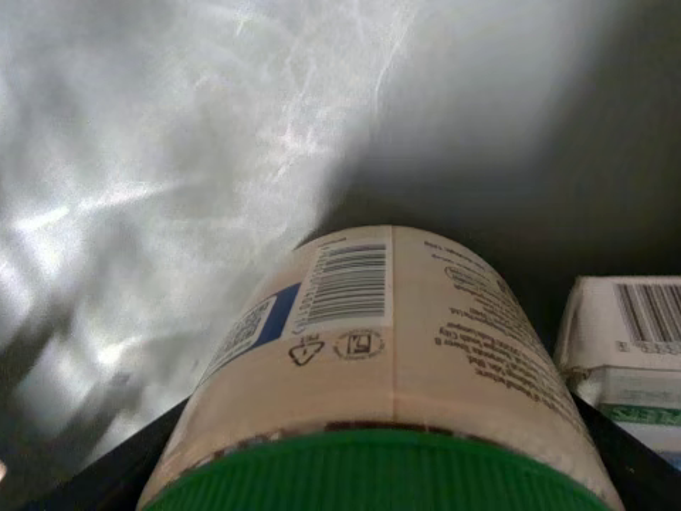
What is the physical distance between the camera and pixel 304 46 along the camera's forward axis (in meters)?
0.092

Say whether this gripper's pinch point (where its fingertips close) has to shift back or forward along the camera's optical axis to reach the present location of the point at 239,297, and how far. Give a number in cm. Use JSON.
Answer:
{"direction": "forward", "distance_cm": 2.4}

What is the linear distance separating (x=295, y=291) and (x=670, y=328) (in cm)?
6.6

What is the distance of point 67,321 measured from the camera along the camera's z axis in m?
0.128

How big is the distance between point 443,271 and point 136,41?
7.7 centimetres

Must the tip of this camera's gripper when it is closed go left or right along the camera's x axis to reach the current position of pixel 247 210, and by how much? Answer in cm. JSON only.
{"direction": "left", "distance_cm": 2.7}

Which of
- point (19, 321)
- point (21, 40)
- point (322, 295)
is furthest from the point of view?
point (19, 321)

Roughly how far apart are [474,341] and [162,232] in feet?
0.264

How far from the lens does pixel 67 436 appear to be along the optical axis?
137 mm

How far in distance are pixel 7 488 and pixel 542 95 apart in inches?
6.51

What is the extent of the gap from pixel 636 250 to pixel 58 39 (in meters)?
0.132

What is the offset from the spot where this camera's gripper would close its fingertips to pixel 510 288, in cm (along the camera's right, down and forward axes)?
(3.5, -2.6, 1.2)

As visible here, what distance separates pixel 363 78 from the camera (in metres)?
0.093

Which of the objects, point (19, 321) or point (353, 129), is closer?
point (353, 129)

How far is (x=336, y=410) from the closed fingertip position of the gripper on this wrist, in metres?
0.042

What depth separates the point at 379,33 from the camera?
0.293 ft

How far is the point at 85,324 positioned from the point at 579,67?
0.438 ft

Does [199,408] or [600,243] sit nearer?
[199,408]

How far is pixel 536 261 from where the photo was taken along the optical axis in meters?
0.103

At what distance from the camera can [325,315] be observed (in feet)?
0.239

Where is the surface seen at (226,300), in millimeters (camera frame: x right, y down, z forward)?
(-29, 11, 120)

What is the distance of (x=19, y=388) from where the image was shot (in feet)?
0.429

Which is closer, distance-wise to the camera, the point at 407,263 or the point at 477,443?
the point at 477,443

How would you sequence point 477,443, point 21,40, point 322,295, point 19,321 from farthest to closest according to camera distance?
point 19,321 → point 21,40 → point 322,295 → point 477,443

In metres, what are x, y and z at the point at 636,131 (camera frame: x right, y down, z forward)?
(0.060, -0.025, 0.089)

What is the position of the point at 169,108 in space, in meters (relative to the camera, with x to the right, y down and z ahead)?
(-0.037, -0.032, 0.102)

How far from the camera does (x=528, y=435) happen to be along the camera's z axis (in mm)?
55
